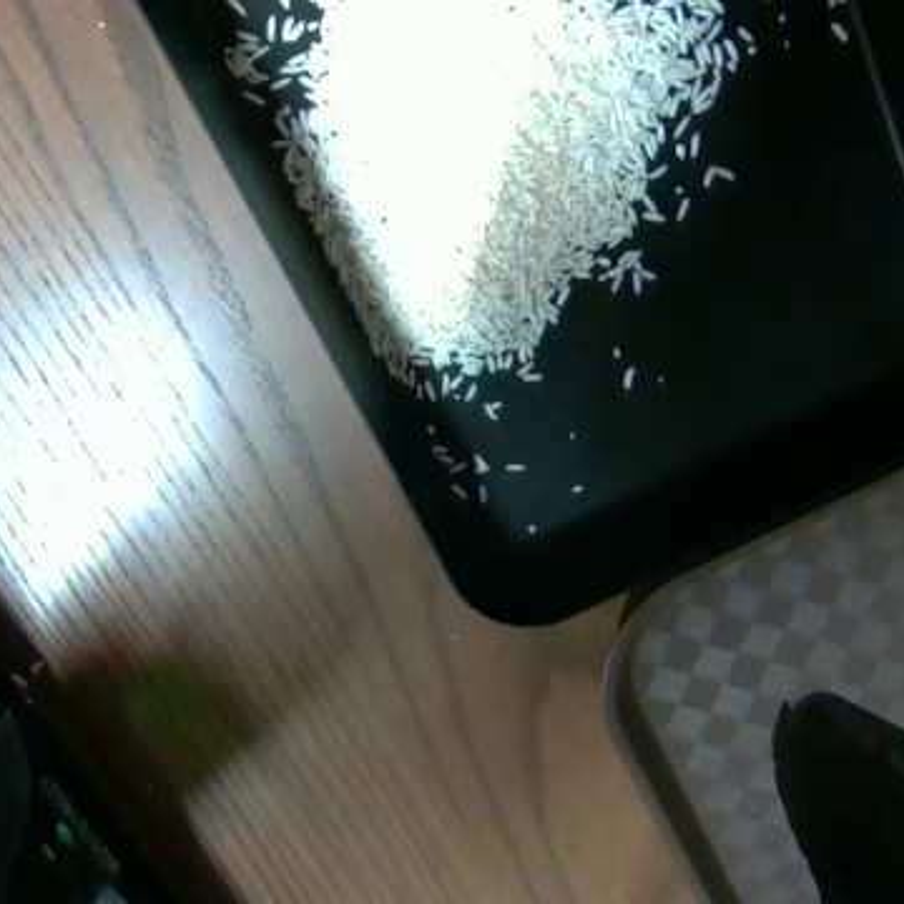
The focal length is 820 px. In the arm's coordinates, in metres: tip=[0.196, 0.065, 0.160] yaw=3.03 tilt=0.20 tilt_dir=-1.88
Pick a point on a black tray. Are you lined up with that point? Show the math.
Black tray: at (855, 317)
Where the gripper would land: (372, 440)
Offset right in the picture ≈ 0.150 m
Offset up in the picture ≈ 0.036 m
Picture right, in the arm's axes = (cos(yaw), sin(yaw)) = (cos(3.03), sin(3.03)) = (-0.994, 0.111)
Picture up, in the arm's axes = (-sin(yaw), cos(yaw)) = (-0.111, -0.994)
Move = offset right × picture right + offset up × picture up = 0.150 × (-0.994, 0.111) + 0.036 × (-0.111, -0.994) = (-0.153, -0.019) m
Goal = tip + move = (0.196, 0.065) + (-0.153, -0.019) = (0.043, 0.046) m
Distance to move = √((-0.153)² + (-0.019)²) = 0.154 m
Lined up (within 0.02 m)? 0.154 ≥ 0.02, so no
